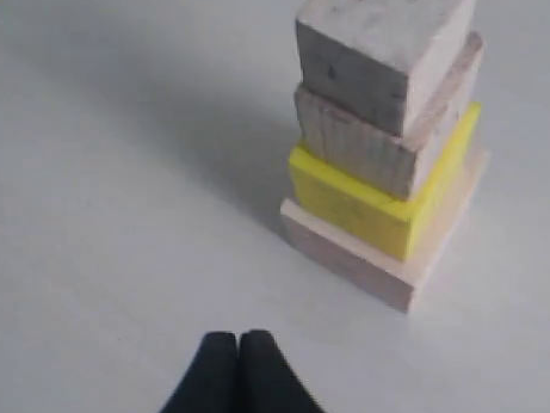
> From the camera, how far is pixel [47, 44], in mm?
Estimated at 487 millimetres.
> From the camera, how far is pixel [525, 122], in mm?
Estimated at 397 millimetres.
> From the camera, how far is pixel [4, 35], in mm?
Estimated at 497 millimetres.
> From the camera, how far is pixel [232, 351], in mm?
Estimated at 105 millimetres.
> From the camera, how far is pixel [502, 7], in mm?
Estimated at 426 millimetres.
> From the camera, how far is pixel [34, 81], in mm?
Estimated at 477 millimetres.
